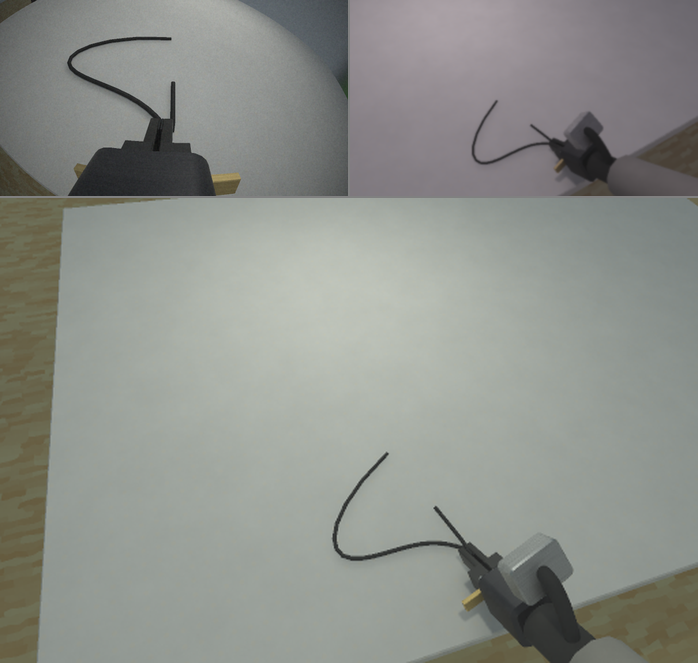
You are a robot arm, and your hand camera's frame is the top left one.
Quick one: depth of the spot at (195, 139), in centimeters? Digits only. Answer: 15.3
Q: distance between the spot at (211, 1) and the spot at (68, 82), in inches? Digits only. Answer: 22.2
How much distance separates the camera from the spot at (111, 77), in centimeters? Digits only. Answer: 17.2
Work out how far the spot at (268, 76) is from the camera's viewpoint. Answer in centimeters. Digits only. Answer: 27.2
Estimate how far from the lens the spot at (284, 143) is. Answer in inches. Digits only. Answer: 7.1
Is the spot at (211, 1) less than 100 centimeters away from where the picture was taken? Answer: Yes
